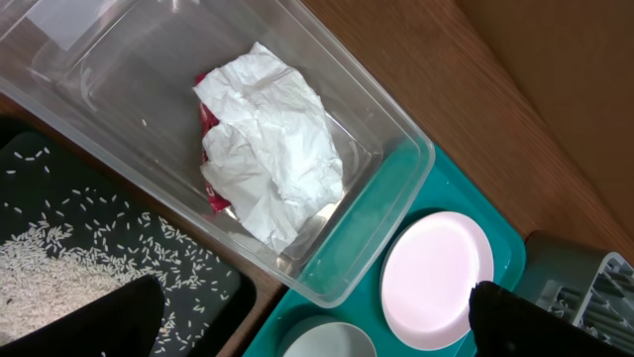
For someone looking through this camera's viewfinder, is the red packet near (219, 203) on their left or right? left
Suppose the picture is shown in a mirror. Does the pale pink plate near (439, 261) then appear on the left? yes
